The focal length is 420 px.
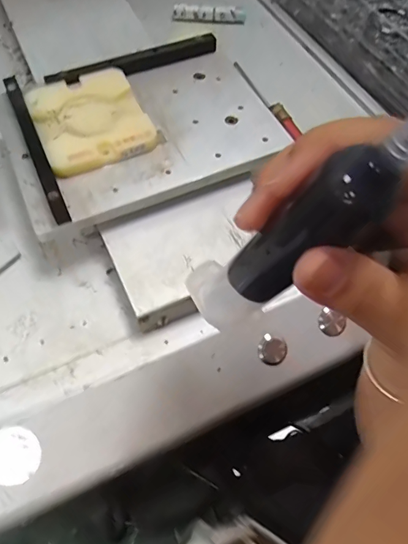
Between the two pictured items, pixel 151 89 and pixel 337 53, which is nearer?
pixel 151 89

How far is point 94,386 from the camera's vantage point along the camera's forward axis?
10.47 inches

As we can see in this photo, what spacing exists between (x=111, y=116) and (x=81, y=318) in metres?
0.155

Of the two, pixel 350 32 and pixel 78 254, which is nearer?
pixel 78 254

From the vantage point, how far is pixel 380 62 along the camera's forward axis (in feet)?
1.299

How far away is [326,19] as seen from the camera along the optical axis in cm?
44.5

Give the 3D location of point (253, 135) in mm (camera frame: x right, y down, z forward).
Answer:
(38, -104, 323)

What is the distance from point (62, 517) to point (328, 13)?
1.770ft

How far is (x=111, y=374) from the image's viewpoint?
0.885 feet

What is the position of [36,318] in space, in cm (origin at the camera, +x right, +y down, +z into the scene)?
(-11.4, 3.1, 28.8)

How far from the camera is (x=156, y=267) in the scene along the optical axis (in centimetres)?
28.4

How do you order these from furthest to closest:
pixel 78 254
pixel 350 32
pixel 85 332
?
1. pixel 350 32
2. pixel 78 254
3. pixel 85 332

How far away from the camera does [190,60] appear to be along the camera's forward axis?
37.1cm

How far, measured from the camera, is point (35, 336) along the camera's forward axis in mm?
281

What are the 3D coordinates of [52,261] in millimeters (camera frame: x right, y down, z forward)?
(-111, -7, 311)

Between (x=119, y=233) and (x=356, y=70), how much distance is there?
0.297 metres

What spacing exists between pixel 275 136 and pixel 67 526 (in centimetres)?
35.3

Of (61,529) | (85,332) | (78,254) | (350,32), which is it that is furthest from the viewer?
(350,32)

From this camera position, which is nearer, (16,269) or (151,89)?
(16,269)

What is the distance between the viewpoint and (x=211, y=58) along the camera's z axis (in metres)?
0.374

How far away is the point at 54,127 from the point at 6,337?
0.157 metres

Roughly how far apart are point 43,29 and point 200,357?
0.371 m

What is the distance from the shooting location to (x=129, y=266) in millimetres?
284
